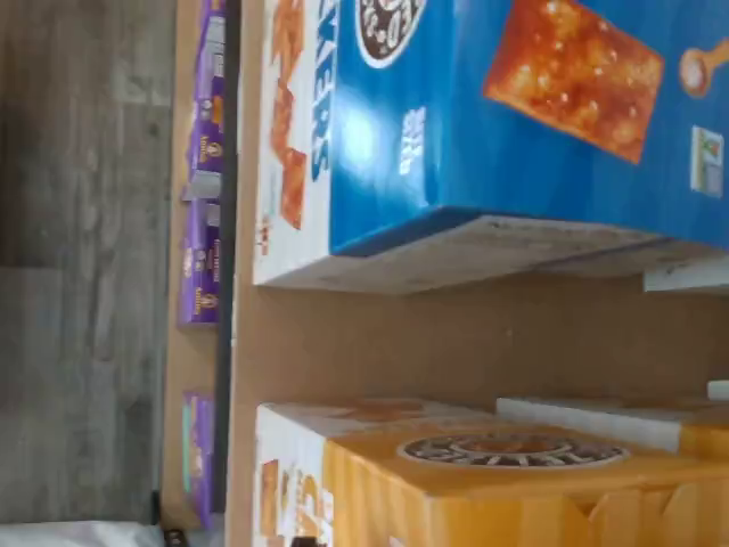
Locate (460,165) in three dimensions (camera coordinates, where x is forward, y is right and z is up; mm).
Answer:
(127, 16, 22)

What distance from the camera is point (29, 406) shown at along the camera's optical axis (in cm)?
93.1

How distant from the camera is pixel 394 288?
31.2 cm

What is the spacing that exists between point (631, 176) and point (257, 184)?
21.9 centimetres

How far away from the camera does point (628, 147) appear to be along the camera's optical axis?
13.3 cm

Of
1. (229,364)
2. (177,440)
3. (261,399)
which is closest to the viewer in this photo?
(261,399)

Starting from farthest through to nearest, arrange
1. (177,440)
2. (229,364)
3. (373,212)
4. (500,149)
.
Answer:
(177,440), (229,364), (373,212), (500,149)

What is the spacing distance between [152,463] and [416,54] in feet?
3.09

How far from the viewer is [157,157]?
3.325 feet

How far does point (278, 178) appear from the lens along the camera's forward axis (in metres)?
0.27

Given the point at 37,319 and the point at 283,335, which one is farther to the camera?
the point at 37,319

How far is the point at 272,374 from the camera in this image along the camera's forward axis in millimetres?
323

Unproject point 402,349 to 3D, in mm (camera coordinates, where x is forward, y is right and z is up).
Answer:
(345, 14, -32)

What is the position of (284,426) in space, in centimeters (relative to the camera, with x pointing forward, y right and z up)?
(25.0, -3.3, -5.1)

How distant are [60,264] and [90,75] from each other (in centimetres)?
27.5

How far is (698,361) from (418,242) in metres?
0.30

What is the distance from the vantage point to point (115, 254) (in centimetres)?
98.3

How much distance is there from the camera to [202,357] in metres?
0.95

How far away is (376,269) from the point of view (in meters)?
0.23

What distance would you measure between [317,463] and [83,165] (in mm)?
901

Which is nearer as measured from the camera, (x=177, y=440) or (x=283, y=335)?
(x=283, y=335)

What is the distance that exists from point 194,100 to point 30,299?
0.37 metres

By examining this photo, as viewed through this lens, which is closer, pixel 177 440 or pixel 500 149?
pixel 500 149
